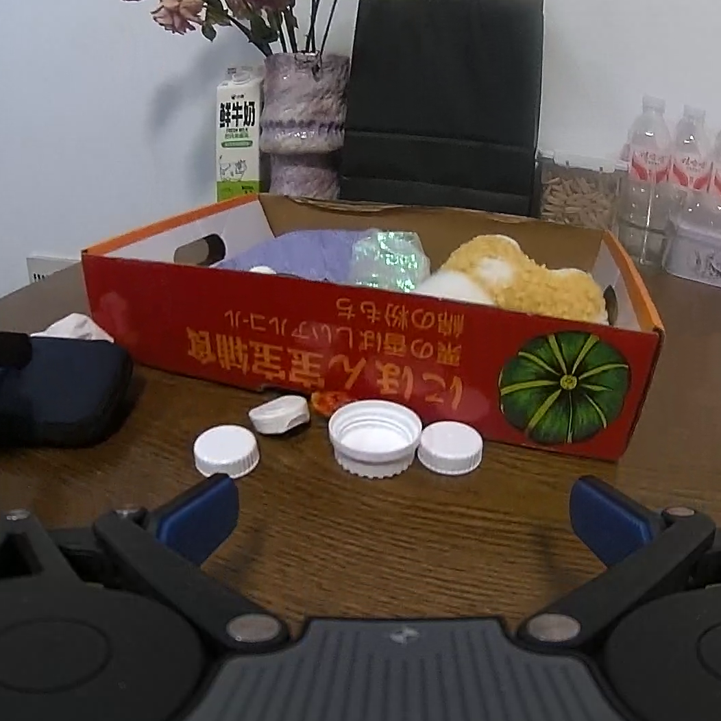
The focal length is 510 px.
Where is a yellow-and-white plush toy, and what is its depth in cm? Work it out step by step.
Location: (486, 269)
Edge pixels: (446, 261), (601, 290)
Span in pixels = √((601 - 446)² + (290 - 261)²) = 158 px
Physical span ≈ 9.1 cm
Depth = focal length × physical span / span in pixels = 510 × 9.1 / 158 = 29.4 cm
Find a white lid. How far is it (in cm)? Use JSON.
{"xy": [224, 449], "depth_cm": 21.6}
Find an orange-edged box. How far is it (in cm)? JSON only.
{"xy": [536, 381], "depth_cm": 22.8}
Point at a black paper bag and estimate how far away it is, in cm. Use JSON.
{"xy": [445, 90], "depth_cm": 59.1}
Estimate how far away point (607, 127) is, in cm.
64.2
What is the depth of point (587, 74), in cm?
61.6
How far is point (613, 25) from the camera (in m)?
0.572
